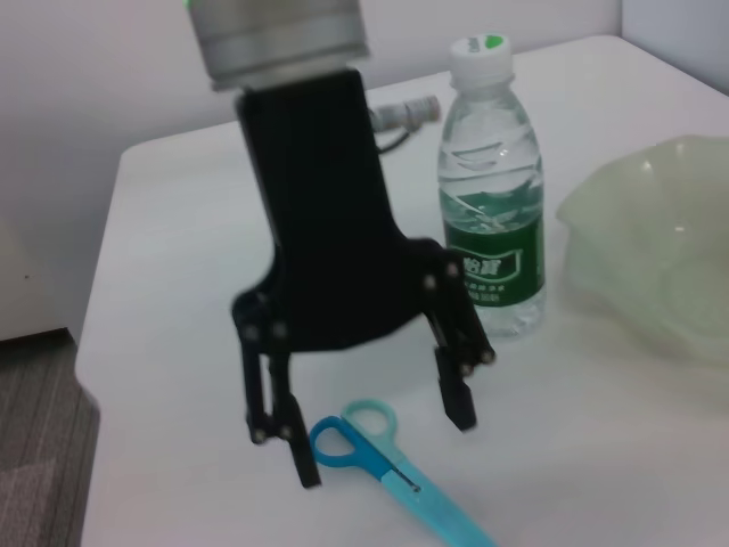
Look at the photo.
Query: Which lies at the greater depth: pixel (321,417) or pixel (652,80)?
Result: pixel (652,80)
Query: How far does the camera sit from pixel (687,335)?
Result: ~14.5 inches
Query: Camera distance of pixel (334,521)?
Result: ~13.6 inches
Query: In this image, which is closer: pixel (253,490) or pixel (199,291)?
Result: pixel (253,490)
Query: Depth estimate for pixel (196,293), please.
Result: ~20.8 inches
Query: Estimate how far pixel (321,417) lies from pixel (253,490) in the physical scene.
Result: ~2.3 inches
